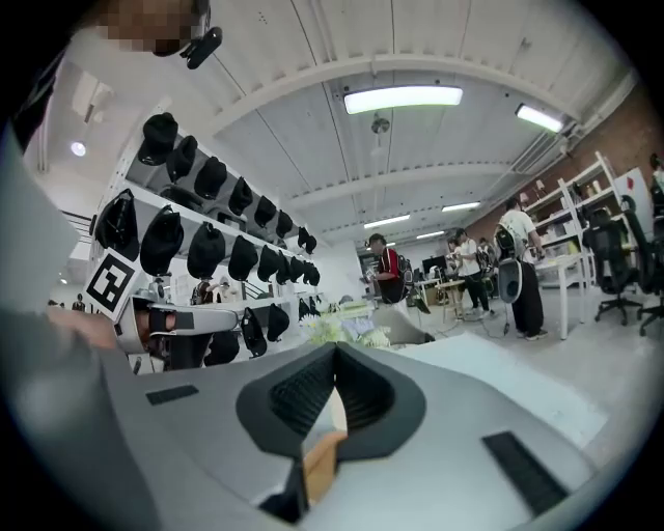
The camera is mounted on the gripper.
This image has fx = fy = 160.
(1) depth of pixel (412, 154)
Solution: 205.1 cm
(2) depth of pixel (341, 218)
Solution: 412.4 cm
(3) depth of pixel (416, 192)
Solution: 319.3 cm
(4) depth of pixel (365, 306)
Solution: 178.7 cm
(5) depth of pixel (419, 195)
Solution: 333.2 cm
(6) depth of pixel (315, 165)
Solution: 213.6 cm
